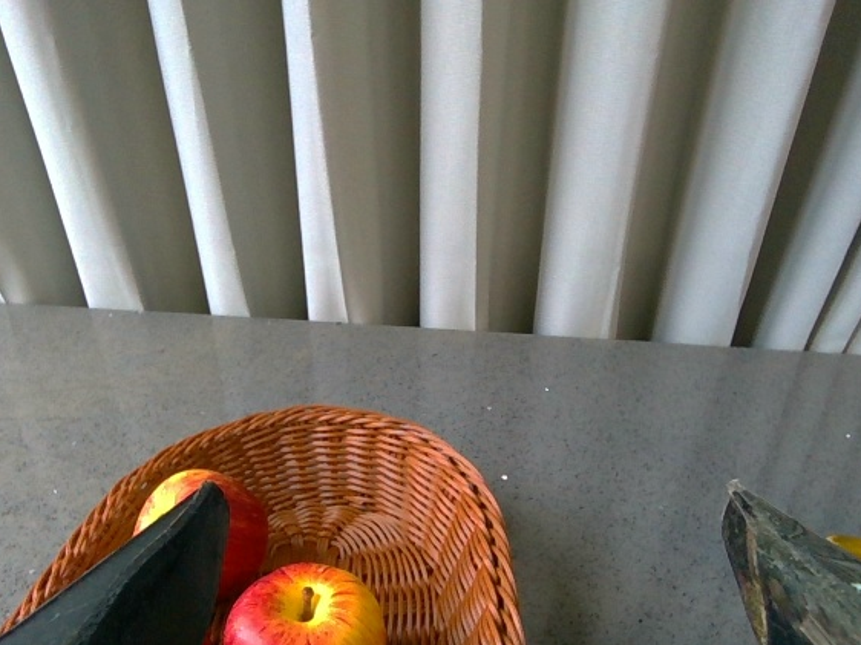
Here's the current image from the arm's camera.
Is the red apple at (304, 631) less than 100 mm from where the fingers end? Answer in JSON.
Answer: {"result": false}
